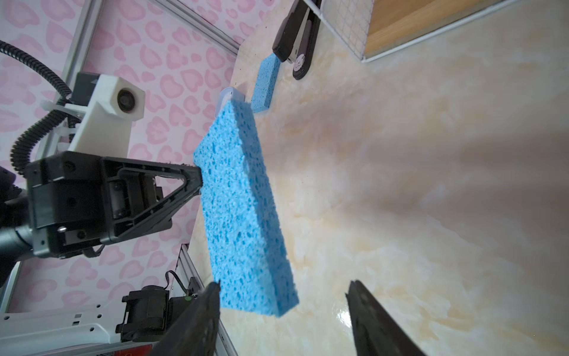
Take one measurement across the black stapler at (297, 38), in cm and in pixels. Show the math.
True size ~ 6.7 cm
Edges: (277, 33), (315, 44)
Size in pixels = sqrt((315 - 277)**2 + (44 - 33)**2) = 40 px
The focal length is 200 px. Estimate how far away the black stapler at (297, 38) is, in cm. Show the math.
Depth = focal length * true size / size in pixels = 200 * 6.7 / 40 = 33.5 cm
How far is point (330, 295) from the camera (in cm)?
21.4
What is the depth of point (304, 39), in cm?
35.7
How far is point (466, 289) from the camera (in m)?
0.135
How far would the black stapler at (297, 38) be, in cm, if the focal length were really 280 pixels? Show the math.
Depth = focal length * true size / size in pixels = 280 * 6.7 / 40 = 46.9 cm
